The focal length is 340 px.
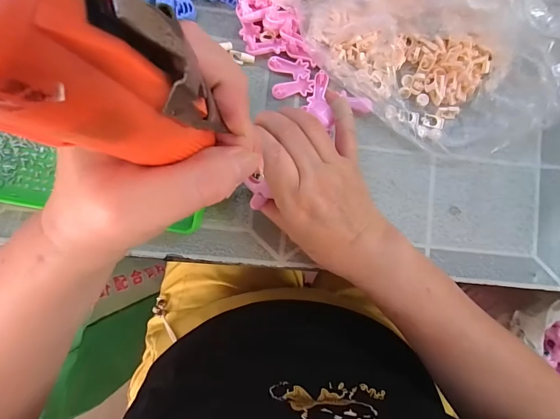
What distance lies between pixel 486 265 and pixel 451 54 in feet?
0.67

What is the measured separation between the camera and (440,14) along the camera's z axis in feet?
0.93

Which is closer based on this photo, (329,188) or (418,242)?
(329,188)

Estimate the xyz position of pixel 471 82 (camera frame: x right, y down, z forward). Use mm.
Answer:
(182, -121, 299)

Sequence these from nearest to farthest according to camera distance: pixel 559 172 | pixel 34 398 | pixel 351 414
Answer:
pixel 351 414
pixel 34 398
pixel 559 172

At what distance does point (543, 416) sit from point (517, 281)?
114mm

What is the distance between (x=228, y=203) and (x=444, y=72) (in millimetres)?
243

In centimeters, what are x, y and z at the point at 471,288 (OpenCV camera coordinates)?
(47.7, 19.3, 81.9)

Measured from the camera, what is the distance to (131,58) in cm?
7.1

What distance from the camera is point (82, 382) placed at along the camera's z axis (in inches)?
23.64

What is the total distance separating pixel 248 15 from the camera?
0.30 meters

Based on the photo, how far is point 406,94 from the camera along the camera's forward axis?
31.3cm

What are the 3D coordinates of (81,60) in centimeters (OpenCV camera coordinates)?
(-3.6, -2.8, 6.3)

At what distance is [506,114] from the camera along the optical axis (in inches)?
11.75

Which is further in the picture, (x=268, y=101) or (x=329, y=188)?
(x=268, y=101)

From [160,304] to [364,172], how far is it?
11.61 inches

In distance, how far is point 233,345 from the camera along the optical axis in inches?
14.98

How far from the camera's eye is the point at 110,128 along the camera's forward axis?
87mm

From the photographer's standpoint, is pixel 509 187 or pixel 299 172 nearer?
pixel 299 172

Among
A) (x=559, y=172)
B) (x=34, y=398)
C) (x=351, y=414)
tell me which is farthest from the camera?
(x=559, y=172)

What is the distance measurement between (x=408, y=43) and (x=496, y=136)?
0.13 metres

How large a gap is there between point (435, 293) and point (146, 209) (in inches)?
9.17

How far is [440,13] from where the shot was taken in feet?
0.93
